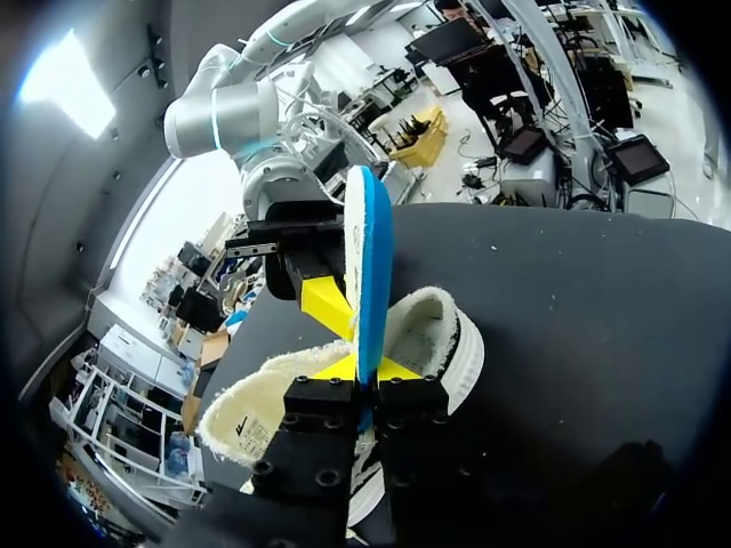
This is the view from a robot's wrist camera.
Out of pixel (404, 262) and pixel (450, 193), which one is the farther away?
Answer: pixel (450, 193)
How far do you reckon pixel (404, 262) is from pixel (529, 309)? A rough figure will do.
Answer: 0.15 metres
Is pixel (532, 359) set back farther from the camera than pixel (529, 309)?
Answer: no
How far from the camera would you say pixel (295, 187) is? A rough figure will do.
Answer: 0.22 metres
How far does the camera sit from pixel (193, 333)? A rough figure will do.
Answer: 2.89 metres
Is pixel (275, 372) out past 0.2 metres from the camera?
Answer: no
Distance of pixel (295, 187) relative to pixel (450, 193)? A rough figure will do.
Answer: 1.57 metres
